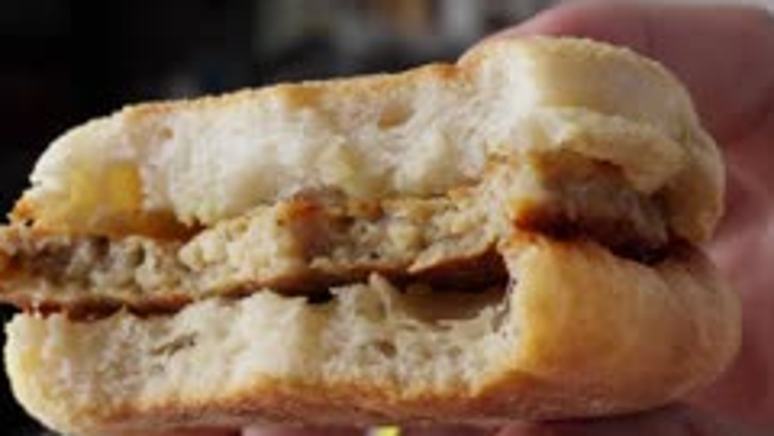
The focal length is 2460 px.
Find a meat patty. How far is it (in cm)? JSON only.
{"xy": [307, 247], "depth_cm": 30.4}
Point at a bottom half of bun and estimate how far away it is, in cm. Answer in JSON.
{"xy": [395, 347], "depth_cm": 29.7}
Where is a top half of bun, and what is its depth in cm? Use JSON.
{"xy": [385, 140], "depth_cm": 30.5}
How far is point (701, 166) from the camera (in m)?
0.30
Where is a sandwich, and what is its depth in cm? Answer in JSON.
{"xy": [369, 250], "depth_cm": 30.4}
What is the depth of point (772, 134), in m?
0.37
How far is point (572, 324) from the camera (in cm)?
28.0
